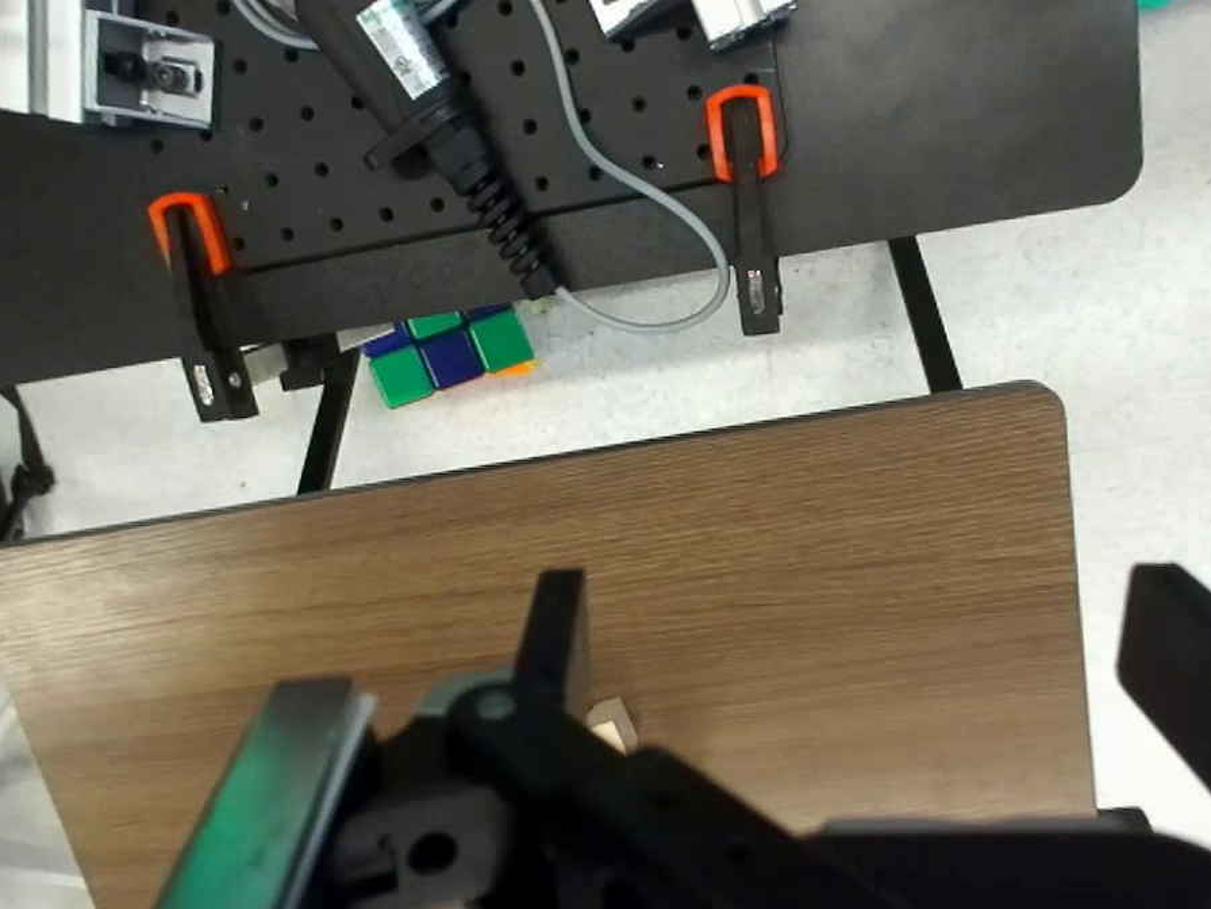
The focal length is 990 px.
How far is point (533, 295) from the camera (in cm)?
48.0
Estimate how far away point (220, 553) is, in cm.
56.2
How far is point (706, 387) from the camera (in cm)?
121.5
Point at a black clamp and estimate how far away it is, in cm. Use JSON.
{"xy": [741, 106], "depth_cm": 44.2}
